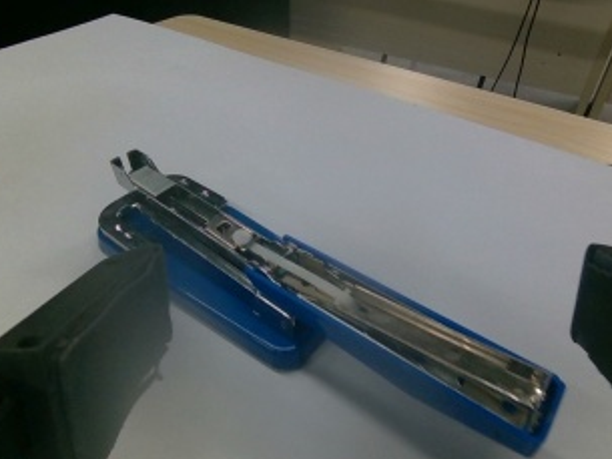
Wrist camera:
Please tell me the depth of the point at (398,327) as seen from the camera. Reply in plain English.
From where the picture was taken, the point at (398,327) is about 14.4cm away.
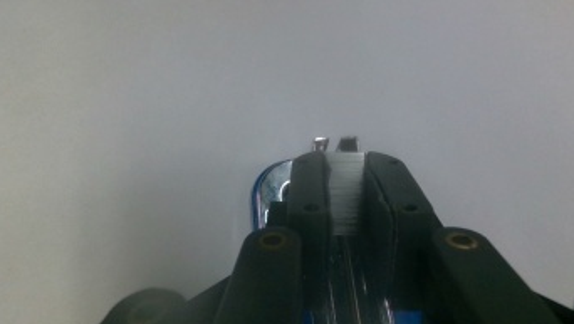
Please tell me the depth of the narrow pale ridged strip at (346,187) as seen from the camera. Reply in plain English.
From where the picture was taken, the narrow pale ridged strip at (346,187) is about 9.8cm away.
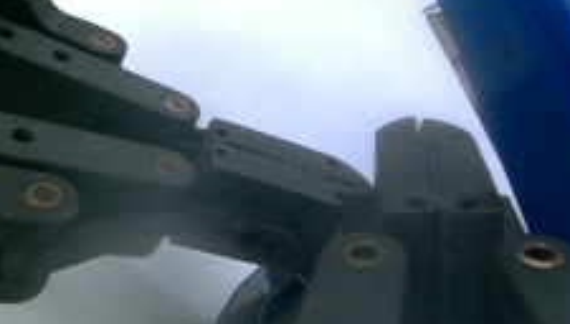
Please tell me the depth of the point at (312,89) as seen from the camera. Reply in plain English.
From where the picture was taken, the point at (312,89) is about 22.6cm away.
